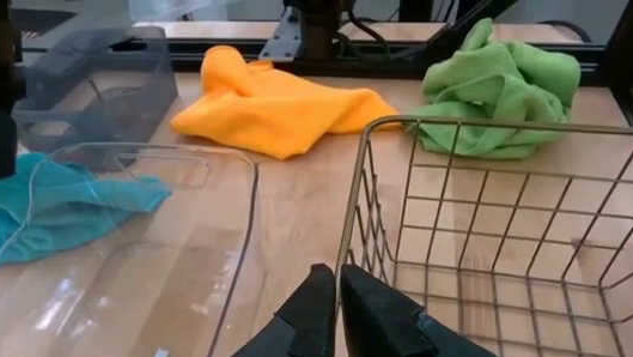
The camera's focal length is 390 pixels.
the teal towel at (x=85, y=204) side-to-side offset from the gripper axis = left: 0.20 m
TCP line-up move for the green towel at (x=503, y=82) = right: 0.18 m / up: 0.05 m
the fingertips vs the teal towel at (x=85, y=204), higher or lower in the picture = lower
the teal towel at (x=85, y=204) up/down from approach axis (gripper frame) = down: 0.05 m
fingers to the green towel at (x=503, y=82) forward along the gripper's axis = 0.28 m
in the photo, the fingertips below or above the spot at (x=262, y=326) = above
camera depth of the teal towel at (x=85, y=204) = 0.35 m
